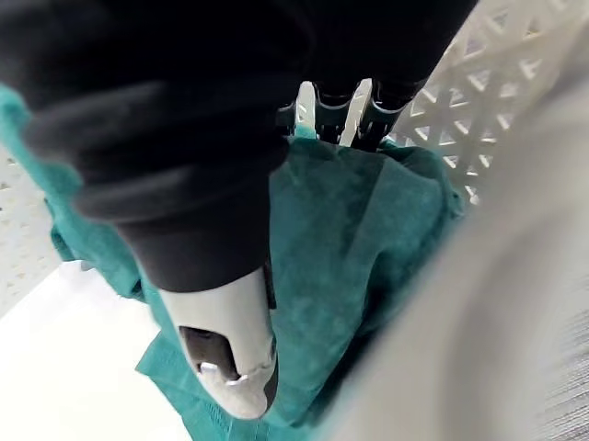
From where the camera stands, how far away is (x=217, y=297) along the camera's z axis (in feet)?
0.201

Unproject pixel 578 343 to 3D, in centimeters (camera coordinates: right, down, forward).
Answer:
(8.8, 3.4, 8.2)

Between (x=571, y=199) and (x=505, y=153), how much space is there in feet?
0.252

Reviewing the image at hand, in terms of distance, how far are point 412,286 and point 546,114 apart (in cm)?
10.0

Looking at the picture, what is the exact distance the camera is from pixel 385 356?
125 mm

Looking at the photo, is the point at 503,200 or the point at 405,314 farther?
the point at 405,314

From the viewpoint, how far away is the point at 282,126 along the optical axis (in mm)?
103

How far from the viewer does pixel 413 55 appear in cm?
7.8

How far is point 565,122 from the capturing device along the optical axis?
0.119m

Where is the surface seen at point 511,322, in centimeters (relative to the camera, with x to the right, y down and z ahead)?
(8.0, 3.3, 9.8)

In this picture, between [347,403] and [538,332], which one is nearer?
[538,332]

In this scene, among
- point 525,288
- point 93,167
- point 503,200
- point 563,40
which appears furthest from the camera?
point 563,40

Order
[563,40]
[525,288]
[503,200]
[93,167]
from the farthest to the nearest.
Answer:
[563,40] → [503,200] → [525,288] → [93,167]

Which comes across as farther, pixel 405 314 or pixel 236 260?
pixel 405 314

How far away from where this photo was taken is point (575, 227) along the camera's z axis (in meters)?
0.071

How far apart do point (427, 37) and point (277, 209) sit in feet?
0.241

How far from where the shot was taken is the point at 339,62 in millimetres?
74

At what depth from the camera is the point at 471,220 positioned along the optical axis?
0.118 m

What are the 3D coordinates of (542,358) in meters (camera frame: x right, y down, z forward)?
(0.081, 0.040, 0.087)

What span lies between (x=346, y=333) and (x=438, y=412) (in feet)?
0.138

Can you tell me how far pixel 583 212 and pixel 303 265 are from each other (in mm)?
87

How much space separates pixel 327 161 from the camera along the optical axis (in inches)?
4.98

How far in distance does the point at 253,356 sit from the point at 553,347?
0.093 m
